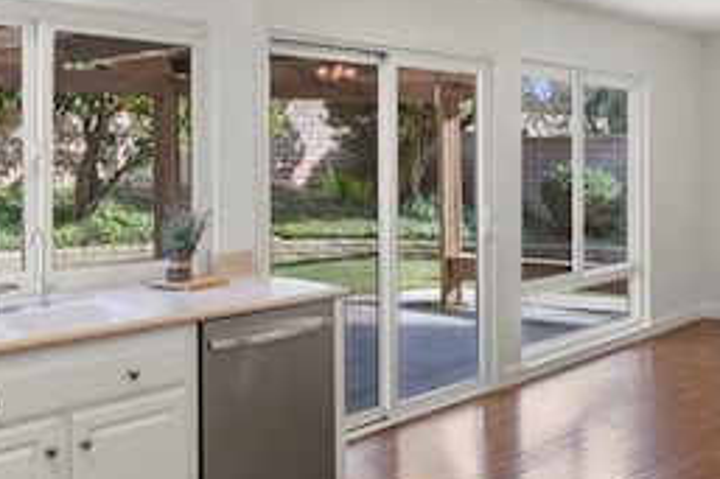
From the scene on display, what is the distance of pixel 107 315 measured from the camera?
3.03 m

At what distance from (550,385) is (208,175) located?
278 cm

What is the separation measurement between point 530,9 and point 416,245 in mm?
1783

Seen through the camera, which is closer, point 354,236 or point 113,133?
point 113,133

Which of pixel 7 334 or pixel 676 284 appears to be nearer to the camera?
pixel 7 334

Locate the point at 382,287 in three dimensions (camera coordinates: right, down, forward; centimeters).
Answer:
(12, 24, 484)

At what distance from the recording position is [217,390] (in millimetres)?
3172

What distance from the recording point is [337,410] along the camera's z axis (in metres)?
3.62

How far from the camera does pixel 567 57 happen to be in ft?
19.8

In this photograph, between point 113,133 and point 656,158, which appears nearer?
point 113,133

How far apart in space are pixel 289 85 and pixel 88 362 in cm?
197

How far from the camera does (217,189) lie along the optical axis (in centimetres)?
391

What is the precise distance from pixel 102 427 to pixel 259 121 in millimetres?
1674

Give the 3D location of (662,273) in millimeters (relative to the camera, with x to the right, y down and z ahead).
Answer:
(2377, 248, 7179)

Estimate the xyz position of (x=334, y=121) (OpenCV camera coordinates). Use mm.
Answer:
(-123, -600, 4578)

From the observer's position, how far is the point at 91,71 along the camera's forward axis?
141 inches

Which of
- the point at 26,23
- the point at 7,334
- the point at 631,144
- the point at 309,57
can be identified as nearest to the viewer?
the point at 7,334

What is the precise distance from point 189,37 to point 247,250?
95 centimetres

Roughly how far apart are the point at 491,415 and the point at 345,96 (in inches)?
74.2

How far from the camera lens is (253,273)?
4056 millimetres

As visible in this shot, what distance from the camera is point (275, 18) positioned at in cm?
409

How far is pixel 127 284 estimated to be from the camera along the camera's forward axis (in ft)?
12.1

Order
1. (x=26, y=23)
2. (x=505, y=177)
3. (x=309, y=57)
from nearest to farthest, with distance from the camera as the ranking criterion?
(x=26, y=23) → (x=309, y=57) → (x=505, y=177)
